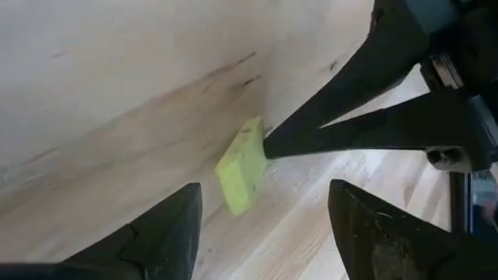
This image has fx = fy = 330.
Which way is the small yellow-green block located at (239, 165) from the hand, and how far along each of the hand's axes?
Answer: left: 1.0 centimetres, up: 0.1 centimetres and forward: 1.9 centimetres
